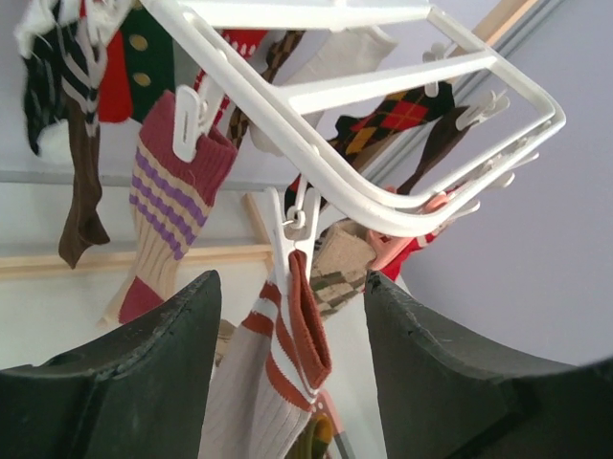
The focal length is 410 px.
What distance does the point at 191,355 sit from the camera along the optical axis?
4.07 inches

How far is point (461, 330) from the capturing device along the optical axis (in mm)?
90

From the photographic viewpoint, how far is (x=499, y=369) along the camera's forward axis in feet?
0.20

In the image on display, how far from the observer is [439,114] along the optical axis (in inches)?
18.11

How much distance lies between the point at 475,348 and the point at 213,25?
8.72 inches

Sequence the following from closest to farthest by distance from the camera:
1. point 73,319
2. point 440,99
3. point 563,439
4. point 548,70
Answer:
1. point 563,439
2. point 440,99
3. point 73,319
4. point 548,70

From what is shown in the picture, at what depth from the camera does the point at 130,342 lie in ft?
0.27

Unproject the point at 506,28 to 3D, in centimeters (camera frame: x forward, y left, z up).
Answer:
(42.4, -20.4, 20.7)

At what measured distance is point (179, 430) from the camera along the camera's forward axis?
0.304 feet

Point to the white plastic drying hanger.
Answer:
(386, 79)

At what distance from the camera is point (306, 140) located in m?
0.19

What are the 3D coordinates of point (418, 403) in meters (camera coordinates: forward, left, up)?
(0.083, -0.022, -0.035)

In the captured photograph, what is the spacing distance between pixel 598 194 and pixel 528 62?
276 mm

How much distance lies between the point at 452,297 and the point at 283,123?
2.701 feet

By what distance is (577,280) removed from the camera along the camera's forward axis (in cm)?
73.2

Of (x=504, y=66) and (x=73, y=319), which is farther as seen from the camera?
(x=73, y=319)

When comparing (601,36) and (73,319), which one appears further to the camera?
(601,36)

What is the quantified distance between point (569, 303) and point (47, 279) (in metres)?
0.84

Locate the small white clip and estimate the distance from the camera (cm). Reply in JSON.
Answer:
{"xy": [295, 225], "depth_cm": 20.3}
